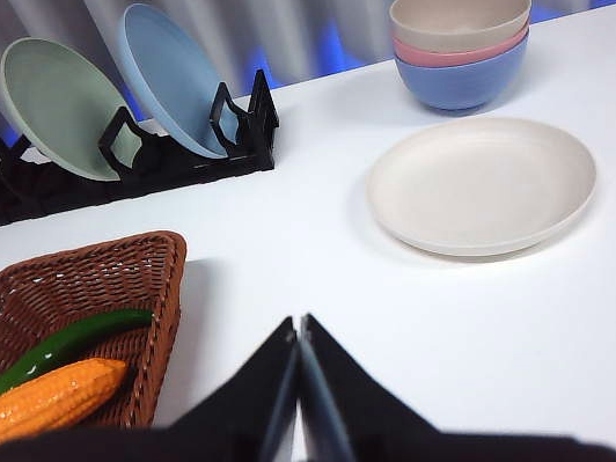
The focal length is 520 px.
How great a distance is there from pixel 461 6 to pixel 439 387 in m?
0.46

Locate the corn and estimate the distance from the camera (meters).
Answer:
(26, 410), 0.348 meters

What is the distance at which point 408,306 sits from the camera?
41.6 centimetres

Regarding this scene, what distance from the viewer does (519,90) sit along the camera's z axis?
615mm

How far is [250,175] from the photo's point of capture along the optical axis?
619mm

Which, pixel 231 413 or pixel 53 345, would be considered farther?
pixel 53 345

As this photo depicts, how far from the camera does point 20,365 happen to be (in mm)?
397

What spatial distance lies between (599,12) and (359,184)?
0.46 meters

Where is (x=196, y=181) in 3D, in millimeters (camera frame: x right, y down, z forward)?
(-135, -60, 628)

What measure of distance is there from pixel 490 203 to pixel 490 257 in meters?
0.07

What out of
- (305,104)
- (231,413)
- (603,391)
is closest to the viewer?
(231,413)

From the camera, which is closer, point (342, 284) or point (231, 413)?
point (231, 413)

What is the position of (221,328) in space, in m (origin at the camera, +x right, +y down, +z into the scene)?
(-0.074, 0.083, 0.445)

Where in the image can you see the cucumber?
(65,347)

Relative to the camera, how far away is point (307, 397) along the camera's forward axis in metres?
0.11

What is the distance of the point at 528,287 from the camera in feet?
1.32

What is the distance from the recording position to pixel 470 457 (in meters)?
0.06

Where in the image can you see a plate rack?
[118, 166]

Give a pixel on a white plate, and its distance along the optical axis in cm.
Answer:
(482, 184), 49.8 cm

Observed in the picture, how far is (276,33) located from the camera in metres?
0.74

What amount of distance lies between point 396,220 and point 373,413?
40.9 cm
